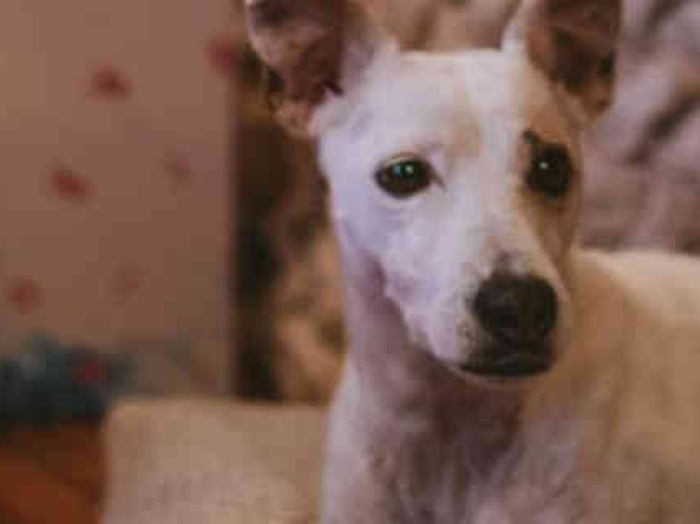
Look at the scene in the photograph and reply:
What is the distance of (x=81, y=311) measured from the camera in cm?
267

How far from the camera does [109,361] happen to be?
2.70 metres

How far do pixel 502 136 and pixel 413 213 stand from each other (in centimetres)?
9

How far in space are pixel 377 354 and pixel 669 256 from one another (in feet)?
1.37

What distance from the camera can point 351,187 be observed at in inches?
65.1

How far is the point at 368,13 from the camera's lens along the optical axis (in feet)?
5.60

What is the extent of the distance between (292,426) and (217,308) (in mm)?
362

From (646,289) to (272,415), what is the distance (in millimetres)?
678

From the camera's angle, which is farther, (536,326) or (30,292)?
(30,292)

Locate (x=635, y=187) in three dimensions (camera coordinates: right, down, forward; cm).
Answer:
(34, -9, 249)

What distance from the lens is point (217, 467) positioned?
2.24 m

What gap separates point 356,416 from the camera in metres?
1.77

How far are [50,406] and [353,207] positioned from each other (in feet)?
3.77

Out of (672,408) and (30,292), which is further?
(30,292)

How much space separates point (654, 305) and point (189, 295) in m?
0.98

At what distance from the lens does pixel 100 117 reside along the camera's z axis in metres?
2.61

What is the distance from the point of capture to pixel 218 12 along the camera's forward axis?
2611mm

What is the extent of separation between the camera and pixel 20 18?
2568 millimetres

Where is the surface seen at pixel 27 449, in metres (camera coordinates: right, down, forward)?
(-0.40, 0.23, 2.64)

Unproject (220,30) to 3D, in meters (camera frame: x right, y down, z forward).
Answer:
(-0.16, -0.29, 2.62)
